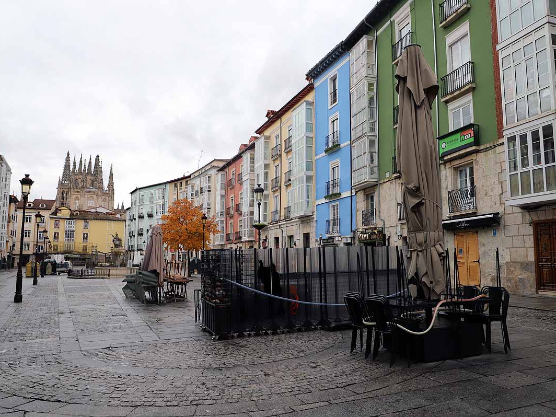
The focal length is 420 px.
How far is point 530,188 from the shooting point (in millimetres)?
14253

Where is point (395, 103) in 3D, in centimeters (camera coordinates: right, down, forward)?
(647, -575, 2301)

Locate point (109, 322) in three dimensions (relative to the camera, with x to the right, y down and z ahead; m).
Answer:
(-4.03, 2.73, 10.03)

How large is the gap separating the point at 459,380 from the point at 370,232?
62.7 ft

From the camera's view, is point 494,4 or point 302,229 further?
point 302,229

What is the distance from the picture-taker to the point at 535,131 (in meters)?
14.3

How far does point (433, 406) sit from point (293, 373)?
195 centimetres

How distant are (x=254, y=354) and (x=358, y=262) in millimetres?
3351

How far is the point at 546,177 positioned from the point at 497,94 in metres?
4.30

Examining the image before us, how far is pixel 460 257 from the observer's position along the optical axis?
18025mm

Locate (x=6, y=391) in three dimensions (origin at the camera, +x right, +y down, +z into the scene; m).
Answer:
(-3.21, 2.15, 4.94)

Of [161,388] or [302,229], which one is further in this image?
[302,229]

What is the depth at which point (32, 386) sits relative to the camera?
202 inches

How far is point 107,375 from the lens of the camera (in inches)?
221

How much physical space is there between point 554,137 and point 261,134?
3122 cm

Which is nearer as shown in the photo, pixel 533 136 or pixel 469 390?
pixel 469 390

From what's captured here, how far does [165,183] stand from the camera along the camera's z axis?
244 feet

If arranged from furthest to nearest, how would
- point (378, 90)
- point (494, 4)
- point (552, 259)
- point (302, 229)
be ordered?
1. point (302, 229)
2. point (378, 90)
3. point (494, 4)
4. point (552, 259)

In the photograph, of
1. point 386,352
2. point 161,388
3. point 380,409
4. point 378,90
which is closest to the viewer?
point 380,409

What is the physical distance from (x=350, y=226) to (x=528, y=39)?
46.3ft

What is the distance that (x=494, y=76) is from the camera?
16573mm

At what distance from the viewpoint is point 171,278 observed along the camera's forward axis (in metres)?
14.8

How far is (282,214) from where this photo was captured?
1431 inches
